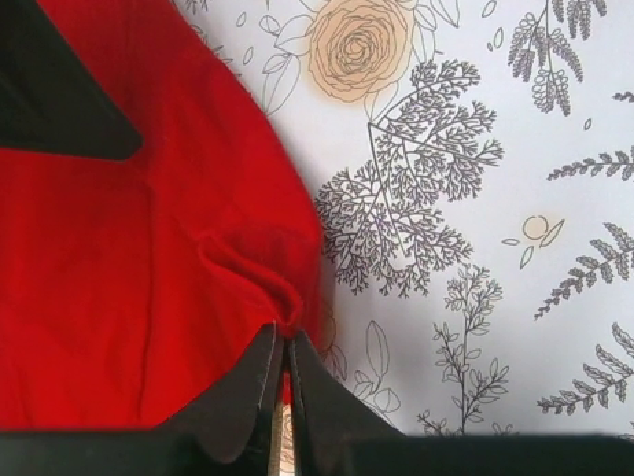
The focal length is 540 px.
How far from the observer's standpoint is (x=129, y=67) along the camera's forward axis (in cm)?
23.6

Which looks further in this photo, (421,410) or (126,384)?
(126,384)

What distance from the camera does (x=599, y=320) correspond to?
0.164 metres

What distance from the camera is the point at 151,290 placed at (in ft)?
0.766

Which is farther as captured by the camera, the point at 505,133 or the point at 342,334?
the point at 342,334

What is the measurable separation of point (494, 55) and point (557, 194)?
49mm

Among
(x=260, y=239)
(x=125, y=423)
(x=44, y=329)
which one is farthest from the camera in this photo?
(x=44, y=329)

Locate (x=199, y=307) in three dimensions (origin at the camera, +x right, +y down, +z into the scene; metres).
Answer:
(-0.048, 0.029, 0.217)

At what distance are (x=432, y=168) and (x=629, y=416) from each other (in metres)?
0.097

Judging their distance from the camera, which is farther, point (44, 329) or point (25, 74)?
point (44, 329)

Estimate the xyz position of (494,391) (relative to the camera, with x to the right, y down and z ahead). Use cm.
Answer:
(5.8, 5.0, 17.6)

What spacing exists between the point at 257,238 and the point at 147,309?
72mm

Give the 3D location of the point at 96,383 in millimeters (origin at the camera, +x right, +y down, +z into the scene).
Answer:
(-103, 68, 243)

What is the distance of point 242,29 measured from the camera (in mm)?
223

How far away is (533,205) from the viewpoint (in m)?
0.173

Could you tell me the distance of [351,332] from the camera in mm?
199

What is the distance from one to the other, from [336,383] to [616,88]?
127 millimetres

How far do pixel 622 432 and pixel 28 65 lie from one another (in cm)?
22.1

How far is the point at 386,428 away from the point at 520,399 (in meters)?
0.109

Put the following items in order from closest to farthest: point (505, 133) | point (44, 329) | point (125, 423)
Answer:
point (505, 133) < point (125, 423) < point (44, 329)

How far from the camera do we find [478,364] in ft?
0.587

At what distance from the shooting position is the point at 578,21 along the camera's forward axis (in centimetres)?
16.8

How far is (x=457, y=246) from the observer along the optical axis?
0.183 meters
